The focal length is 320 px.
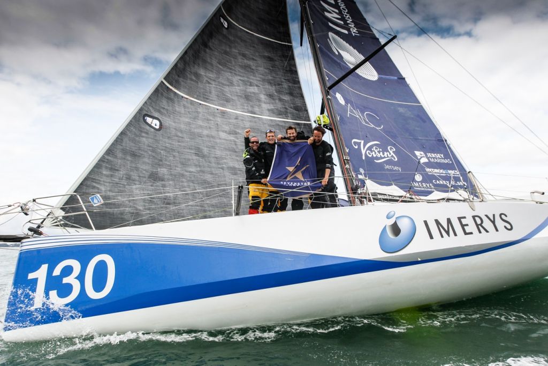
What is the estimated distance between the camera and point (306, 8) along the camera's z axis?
556 centimetres

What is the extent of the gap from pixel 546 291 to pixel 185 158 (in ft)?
15.2

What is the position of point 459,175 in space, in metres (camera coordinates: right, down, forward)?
(3.29, -0.13, 5.67)

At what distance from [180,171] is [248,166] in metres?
1.05

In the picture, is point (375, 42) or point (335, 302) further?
point (375, 42)

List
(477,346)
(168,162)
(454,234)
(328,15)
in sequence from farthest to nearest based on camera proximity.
1. (328,15)
2. (168,162)
3. (454,234)
4. (477,346)

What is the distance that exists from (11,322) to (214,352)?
1.67 m

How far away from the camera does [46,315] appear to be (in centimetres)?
254

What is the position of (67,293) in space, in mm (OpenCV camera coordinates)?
(-1662, 890, 2580)

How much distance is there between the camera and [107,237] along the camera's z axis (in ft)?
9.05

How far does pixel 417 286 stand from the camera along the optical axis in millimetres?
2809

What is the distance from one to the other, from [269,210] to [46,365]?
7.47 feet

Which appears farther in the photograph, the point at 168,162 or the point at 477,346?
the point at 168,162

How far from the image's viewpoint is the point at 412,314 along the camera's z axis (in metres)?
3.10

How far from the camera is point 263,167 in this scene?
356 cm

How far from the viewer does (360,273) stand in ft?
8.73

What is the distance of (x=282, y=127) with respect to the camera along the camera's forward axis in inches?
207

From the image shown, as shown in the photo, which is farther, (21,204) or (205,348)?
(21,204)

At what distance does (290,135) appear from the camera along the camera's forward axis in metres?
3.57

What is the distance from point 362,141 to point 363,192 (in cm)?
142

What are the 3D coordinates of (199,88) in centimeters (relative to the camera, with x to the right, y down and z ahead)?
(-106, -135, 459)

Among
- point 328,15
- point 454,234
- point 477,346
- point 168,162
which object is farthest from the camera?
point 328,15

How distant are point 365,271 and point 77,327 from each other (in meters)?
2.36
